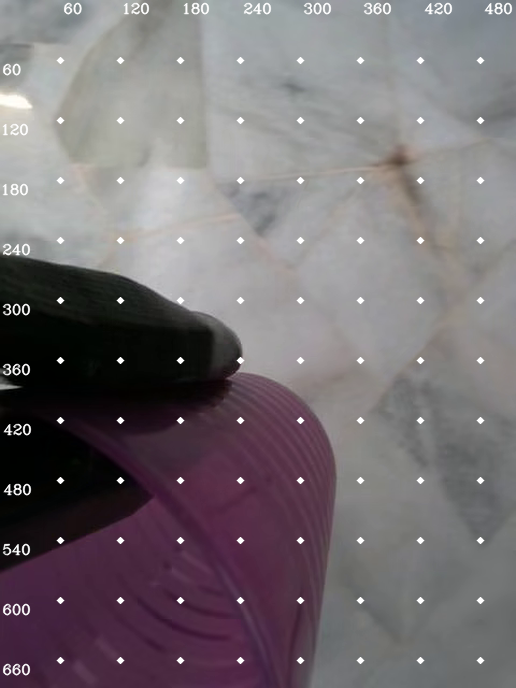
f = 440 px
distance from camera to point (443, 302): 69.7 cm
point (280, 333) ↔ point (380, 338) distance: 15.6 cm
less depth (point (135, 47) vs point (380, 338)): Point (380, 338)
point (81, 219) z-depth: 71.8 cm
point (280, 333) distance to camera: 67.9 cm
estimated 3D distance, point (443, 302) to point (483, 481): 28.4 cm
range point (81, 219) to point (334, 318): 44.8 cm
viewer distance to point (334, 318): 68.3 cm
